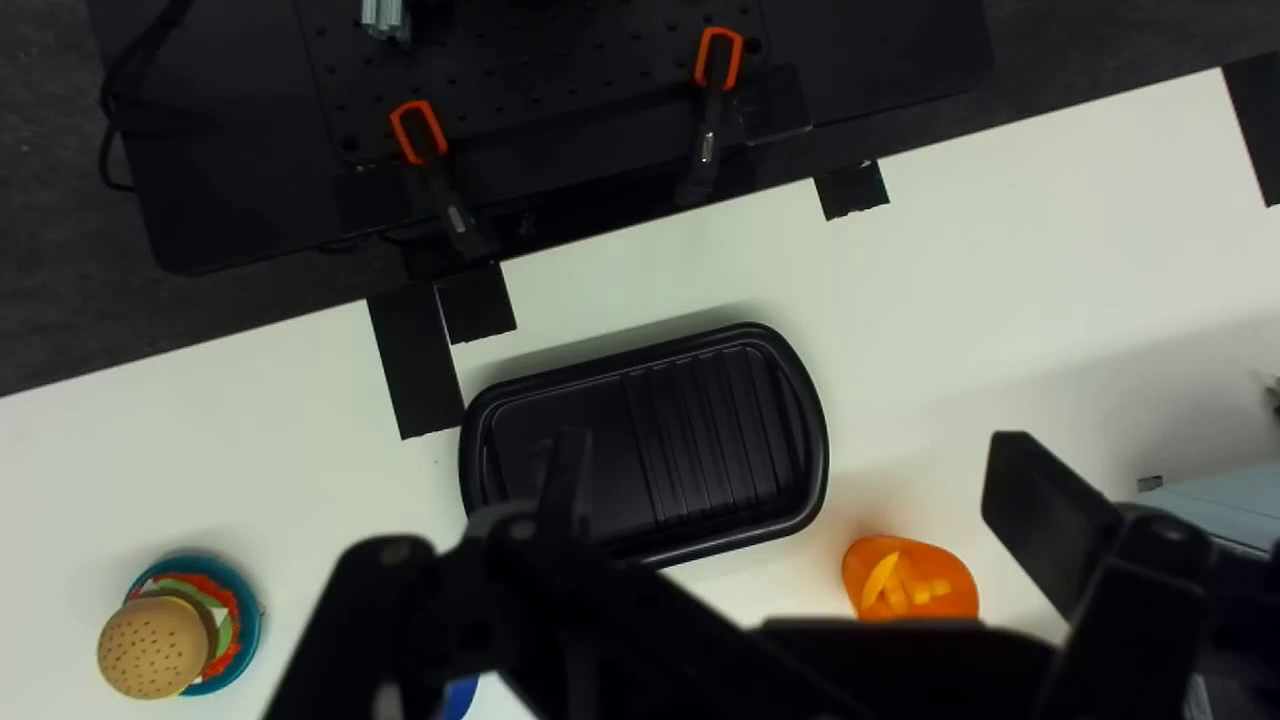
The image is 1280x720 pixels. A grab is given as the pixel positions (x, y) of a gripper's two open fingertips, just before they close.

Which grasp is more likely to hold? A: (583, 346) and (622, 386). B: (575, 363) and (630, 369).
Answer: A

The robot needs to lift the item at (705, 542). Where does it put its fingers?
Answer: [[661, 521], [673, 570]]

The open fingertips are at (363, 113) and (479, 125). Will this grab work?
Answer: Yes

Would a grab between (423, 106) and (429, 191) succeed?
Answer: No

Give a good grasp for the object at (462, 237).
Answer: [[412, 189], [466, 165]]

